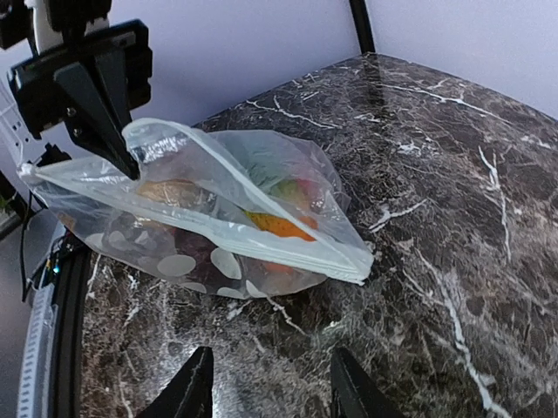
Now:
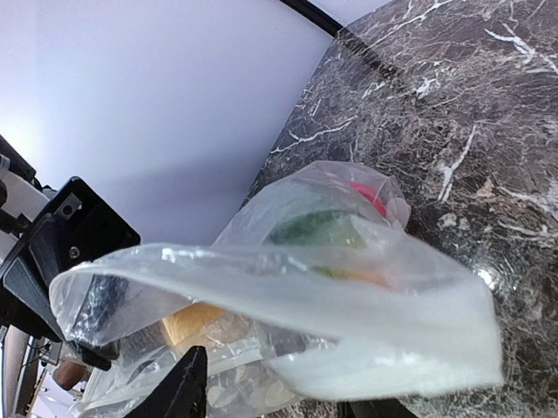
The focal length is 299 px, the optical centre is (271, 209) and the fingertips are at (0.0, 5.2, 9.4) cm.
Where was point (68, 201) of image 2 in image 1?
[127, 36]
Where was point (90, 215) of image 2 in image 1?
[140, 56]
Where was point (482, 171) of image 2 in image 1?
[411, 231]
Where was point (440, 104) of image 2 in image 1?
[411, 168]
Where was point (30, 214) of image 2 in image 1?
[88, 27]
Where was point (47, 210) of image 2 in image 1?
[109, 34]
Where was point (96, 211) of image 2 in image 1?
[144, 55]
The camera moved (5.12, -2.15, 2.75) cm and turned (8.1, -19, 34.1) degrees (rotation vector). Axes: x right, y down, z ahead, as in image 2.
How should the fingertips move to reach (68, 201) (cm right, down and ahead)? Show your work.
Same point in image 1: (127, 36)
Lens distortion: noticeable, but triangulation still works here
Corrected for the turn = (127, 36) rotated by (-8.1, 19, -34.1) degrees = (188, 168)
Parallax in x = 188 - 68 = 120 px
Pixels from centre = 188 - 271 = -83 px
Depth = (focal length * move right - pixels from centre * move ahead) / parallax = (299 * 5.12 - (-83) * 2.75) / 120 = (1530.88 - (-228.25)) / 120 = 1759.13 / 120 = 14.7 cm
Right of the camera ≈ -11.8 cm
Down from the camera ≈ -0.5 cm
From the fingertips = (right, down, depth) - fingertips = (-11.8, -0.5, 14.7) - (0.0, 5.2, 9.4) = (-11.8, -5.7, 5.3) cm
Would the fingertips close on that exact spot? no
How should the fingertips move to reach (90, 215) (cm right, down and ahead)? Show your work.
Same point in image 1: (140, 56)
Lens distortion: noticeable, but triangulation still works here
Corrected for the turn = (140, 56) rotated by (-8.1, 19, -34.1) degrees = (204, 175)
Parallax in x = 204 - 90 = 114 px
Pixels from centre = 204 - 271 = -67 px
Depth = (focal length * move right - pixels from centre * move ahead) / parallax = (299 * 5.12 - (-67) * 2.75) / 114 = (1530.88 - (-184.25)) / 114 = 1715.13 / 114 = 15.0 cm
Right of the camera ≈ -10.4 cm
Down from the camera ≈ 0.3 cm
From the fingertips = (right, down, depth) - fingertips = (-10.4, 0.3, 15.0) - (0.0, 5.2, 9.4) = (-10.4, -4.9, 5.6) cm
Would the fingertips close on that exact spot? no
